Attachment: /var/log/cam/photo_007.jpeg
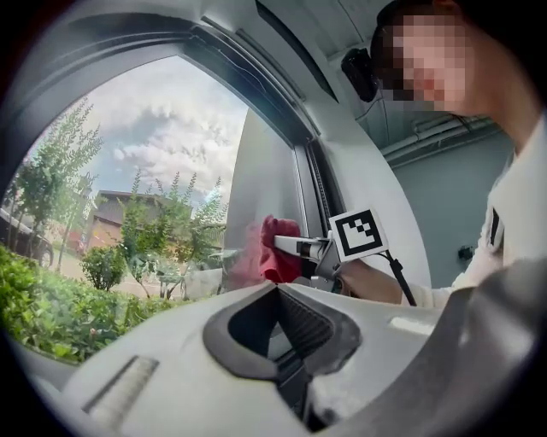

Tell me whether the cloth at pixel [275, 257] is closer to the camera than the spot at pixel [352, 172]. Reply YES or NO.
YES.
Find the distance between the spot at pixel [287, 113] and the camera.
46.8 centimetres.
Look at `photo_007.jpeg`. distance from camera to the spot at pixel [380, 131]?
139.4 centimetres.
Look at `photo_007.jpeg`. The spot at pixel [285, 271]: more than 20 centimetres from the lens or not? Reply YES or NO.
YES.
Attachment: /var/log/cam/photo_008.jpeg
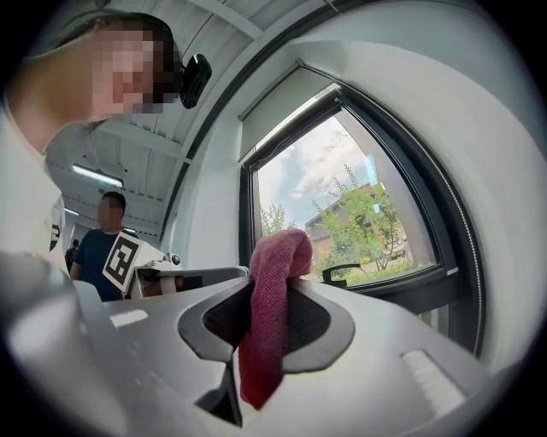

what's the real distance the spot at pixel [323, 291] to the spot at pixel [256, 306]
4.5 centimetres.
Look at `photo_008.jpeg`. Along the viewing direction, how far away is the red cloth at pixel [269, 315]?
7.3 centimetres.
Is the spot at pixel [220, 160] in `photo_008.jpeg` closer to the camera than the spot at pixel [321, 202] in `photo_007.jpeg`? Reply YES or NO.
NO.
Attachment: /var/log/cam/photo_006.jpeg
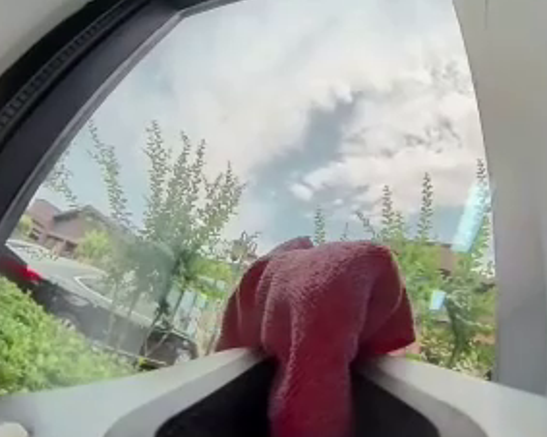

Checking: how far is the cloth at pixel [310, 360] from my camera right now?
7.9 centimetres.
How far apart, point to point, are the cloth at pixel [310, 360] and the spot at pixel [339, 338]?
1.0 centimetres.
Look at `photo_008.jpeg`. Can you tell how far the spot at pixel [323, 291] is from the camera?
7.1 centimetres.
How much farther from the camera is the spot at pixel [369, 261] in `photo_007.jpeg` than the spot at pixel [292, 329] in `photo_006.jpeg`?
27.1 centimetres.
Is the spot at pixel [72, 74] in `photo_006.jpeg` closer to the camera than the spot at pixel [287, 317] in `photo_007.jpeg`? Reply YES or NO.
NO.
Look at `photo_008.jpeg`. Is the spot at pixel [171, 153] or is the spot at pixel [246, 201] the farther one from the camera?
The spot at pixel [171, 153].
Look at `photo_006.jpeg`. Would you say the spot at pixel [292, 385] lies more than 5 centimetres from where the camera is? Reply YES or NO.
YES.
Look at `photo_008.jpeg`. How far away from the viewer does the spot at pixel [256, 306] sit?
7.6 centimetres.
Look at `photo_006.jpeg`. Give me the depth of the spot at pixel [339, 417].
7.6 centimetres.
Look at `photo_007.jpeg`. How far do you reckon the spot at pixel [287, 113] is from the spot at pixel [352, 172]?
37.7 centimetres.
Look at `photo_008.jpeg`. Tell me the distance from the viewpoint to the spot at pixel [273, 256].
8.8 centimetres.
